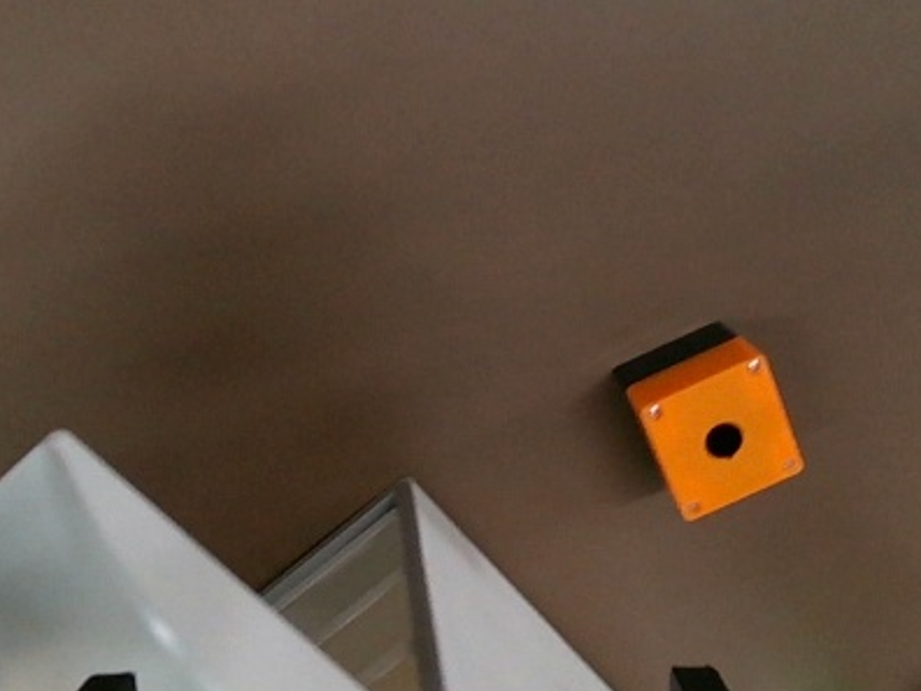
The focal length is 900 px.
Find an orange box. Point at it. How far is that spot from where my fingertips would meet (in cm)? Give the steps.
Where the fingertips would meet: at (406, 684), depth ≈ 16.4 cm
Orange box: at (705, 399), depth ≈ 48.4 cm
Ahead = object depth - fingertip depth = 48.4 - 16.4 = 32.0 cm
Right of the fingertips ≈ 14.0 cm
Down from the fingertips ≈ -3.7 cm
Straight-line distance = sqrt(ahead^2 + right^2 + down^2) = sqrt(32.0^2 + 14.0^2 + (-3.7)^2) = 35.1 cm
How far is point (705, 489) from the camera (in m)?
0.504
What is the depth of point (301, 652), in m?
0.332
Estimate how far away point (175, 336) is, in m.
0.512
